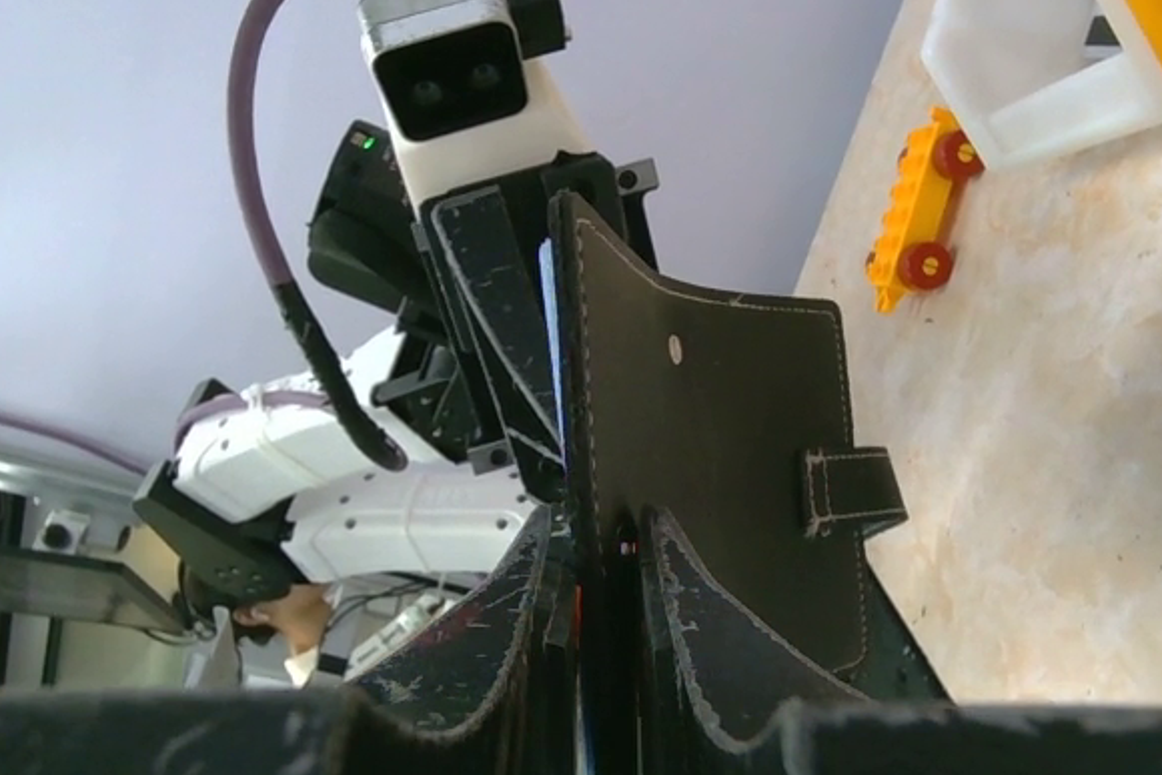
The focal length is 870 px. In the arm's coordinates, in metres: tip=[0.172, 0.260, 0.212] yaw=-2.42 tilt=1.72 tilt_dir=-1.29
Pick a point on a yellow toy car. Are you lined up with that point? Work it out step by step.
Yellow toy car: pixel (910, 261)
Going straight down, the gripper lands: right of the image
Error right in the image ≈ 0.016 m (measured in the arm's xy plane; from this camera angle, the point appears left of the landing spot)
Error up in the image ≈ 0.344 m
Image right, in the arm's axes = (cos(yaw), sin(yaw)) = (cos(-2.42), sin(-2.42)) = (-0.751, -0.661)
Image up, in the arm's axes = (-sin(yaw), cos(yaw)) = (0.661, -0.751)
Move = error right × image right + error up × image up = 0.016 × (-0.751, -0.661) + 0.344 × (0.661, -0.751) = (0.215, -0.269) m
Goal = tip + move = (0.172, 0.260) + (0.215, -0.269) = (0.387, -0.009) m
Length of the move = √(0.215² + (-0.269)²) = 0.344 m
Lined up (within 0.02 m)? 0.344 ≥ 0.02, so no
